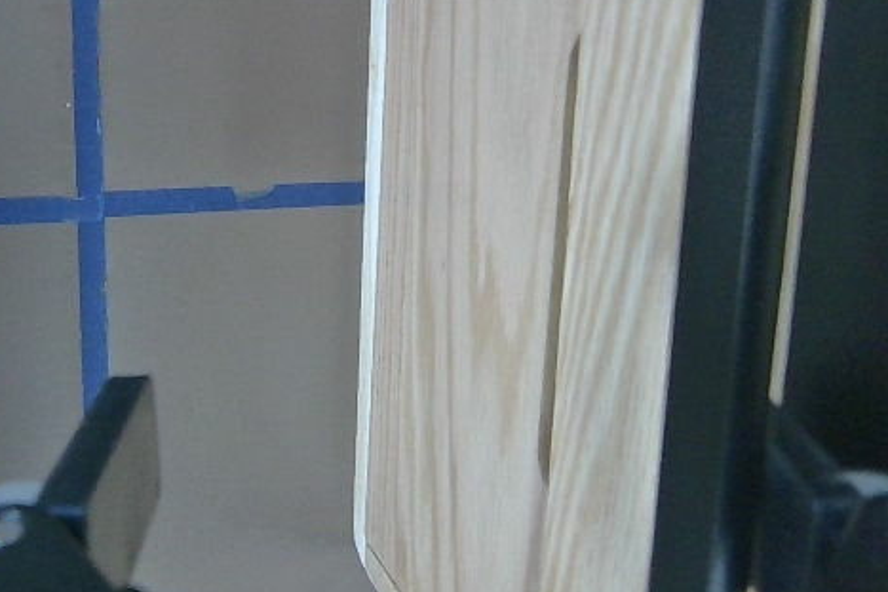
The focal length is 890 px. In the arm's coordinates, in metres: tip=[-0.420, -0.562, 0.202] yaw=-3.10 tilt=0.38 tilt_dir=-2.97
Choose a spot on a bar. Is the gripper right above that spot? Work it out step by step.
Bar: at (731, 263)
Spot straight below the gripper: (206, 207)
Error right in the picture ≈ 0.024 m
Error up in the picture ≈ 0.033 m, after correcting for the viewing angle (in raw pixels, the point is below the landing spot)
Picture right, in the arm's axes = (cos(yaw), sin(yaw)) = (cos(-3.10), sin(-3.10)) = (-0.999, -0.042)
Picture up, in the arm's axes = (-sin(yaw), cos(yaw)) = (0.042, -0.999)
Move = error right × picture right + error up × picture up = 0.024 × (-0.999, -0.042) + 0.033 × (0.042, -0.999) = (-0.023, -0.034) m
Goal = tip + move = (-0.420, -0.562) + (-0.023, -0.034) = (-0.443, -0.596) m
Length of the move = √((-0.023)² + (-0.034)²) = 0.041 m
Lined up (within 0.02 m)? 0.041 ≥ 0.02, so no
